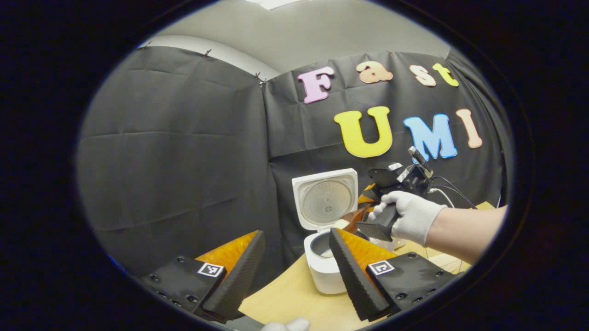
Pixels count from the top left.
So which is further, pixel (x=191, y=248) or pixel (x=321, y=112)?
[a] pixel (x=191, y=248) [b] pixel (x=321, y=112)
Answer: b
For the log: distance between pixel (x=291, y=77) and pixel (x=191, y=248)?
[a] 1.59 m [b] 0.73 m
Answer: a
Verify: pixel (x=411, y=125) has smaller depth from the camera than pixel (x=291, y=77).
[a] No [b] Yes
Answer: b
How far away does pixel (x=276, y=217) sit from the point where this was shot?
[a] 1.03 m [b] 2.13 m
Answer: a
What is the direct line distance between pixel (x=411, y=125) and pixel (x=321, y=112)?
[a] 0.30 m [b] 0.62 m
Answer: b
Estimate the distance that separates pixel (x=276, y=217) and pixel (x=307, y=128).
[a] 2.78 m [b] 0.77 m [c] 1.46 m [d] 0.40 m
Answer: b
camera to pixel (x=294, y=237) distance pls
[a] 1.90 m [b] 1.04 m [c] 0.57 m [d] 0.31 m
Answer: b
